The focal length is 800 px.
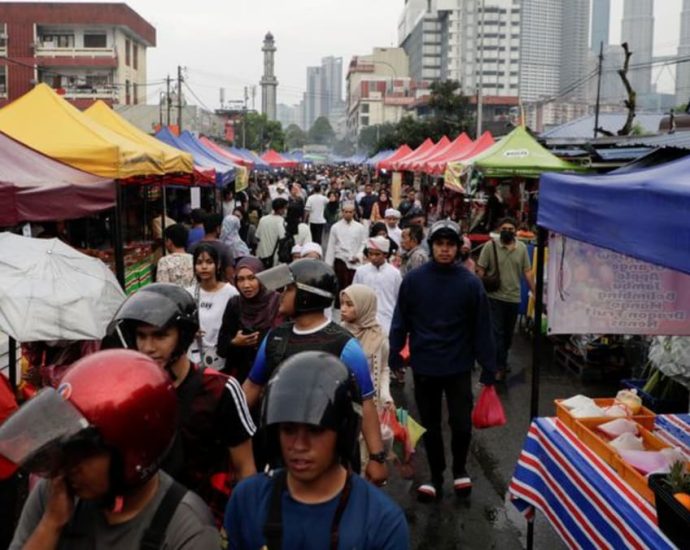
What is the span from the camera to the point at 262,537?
2174mm

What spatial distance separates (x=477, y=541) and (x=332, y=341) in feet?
6.81

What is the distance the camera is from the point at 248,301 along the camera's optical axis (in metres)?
5.45

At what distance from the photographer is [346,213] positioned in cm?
1063

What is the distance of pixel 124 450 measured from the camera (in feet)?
6.30

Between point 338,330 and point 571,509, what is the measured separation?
1655mm

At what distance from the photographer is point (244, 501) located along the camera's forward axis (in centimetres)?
226

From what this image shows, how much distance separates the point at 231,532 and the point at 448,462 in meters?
4.42

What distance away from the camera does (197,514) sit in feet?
6.78

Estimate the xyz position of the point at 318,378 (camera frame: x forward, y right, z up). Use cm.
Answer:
(214, -7, -28)

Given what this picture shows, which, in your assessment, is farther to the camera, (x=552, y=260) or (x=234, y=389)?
(x=552, y=260)

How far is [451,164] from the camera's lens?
16500 mm

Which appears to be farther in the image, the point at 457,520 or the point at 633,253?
the point at 457,520

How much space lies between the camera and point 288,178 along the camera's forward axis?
44531 mm

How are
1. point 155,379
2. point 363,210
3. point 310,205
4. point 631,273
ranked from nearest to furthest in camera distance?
point 155,379
point 631,273
point 310,205
point 363,210

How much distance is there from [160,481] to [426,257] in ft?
20.7

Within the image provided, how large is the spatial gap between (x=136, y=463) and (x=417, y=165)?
23.2 metres

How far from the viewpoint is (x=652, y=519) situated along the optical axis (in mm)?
3510

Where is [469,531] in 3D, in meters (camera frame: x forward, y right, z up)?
(5.21, 0.82, -1.68)

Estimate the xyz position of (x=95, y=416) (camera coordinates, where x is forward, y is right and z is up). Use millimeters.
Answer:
(1883, -590, -335)

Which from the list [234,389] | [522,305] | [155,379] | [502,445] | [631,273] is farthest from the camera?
[522,305]

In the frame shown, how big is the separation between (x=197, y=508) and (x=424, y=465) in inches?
176

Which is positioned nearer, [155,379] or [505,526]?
[155,379]
